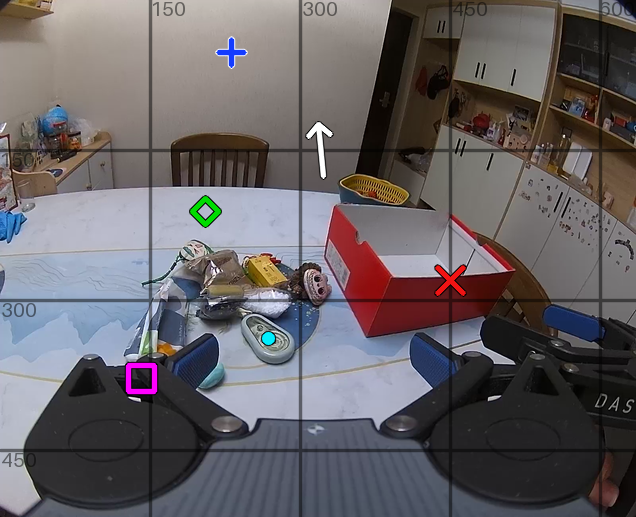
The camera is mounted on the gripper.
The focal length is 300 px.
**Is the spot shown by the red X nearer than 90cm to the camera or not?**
Yes

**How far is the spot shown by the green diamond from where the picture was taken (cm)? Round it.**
About 65cm

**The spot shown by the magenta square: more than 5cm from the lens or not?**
Yes

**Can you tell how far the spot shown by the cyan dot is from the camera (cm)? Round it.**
About 37cm

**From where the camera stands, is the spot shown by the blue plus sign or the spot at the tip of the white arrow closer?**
The spot shown by the blue plus sign

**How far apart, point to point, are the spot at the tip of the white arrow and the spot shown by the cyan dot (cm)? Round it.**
About 130cm

